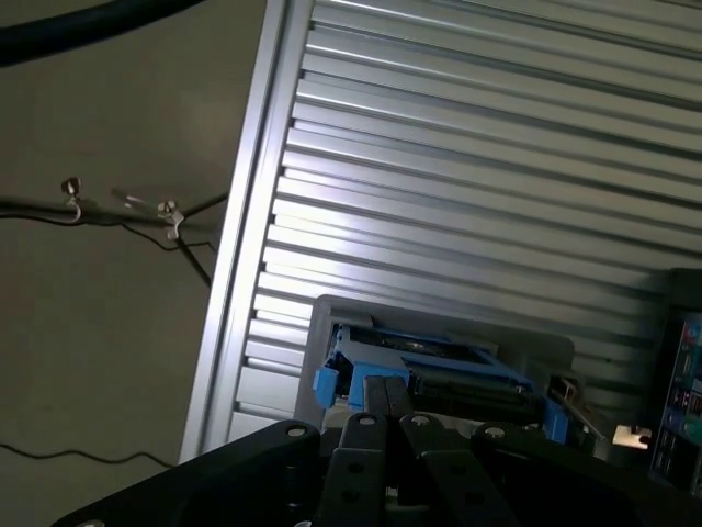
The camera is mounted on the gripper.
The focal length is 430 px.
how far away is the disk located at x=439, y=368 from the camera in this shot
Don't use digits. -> twenty-four centimetres
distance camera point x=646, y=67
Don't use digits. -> thirty-five centimetres
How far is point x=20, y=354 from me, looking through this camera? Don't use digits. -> one hundred twenty-two centimetres
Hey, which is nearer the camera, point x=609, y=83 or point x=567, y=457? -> point x=567, y=457
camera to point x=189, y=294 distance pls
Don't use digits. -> one hundred nineteen centimetres
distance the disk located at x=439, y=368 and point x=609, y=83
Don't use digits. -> twenty-nine centimetres
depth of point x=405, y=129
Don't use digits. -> thirty-five centimetres
